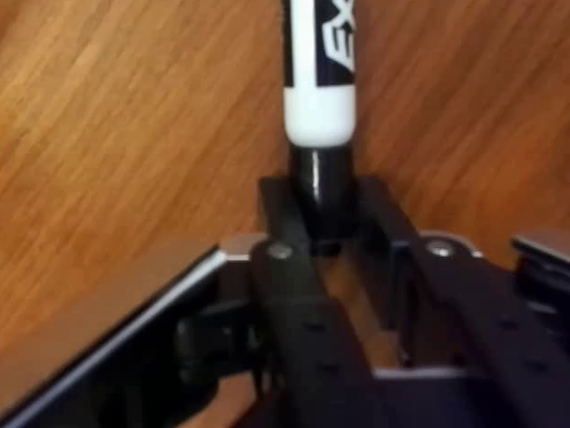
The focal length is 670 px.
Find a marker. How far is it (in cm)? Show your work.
Position in the image: (325, 54)
Endpoints: (284, 30), (354, 28)
Apparent span = √((354 − 284)² + (30 − 28)²) = 70 px
True span ≈ 1.5 cm
Distance = focal length × true span ÷ apparent span = 670 × 1.5 ÷ 70 = 14.4 cm
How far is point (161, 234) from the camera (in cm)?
17.9
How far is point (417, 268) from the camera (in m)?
0.119
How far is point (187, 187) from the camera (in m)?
0.175
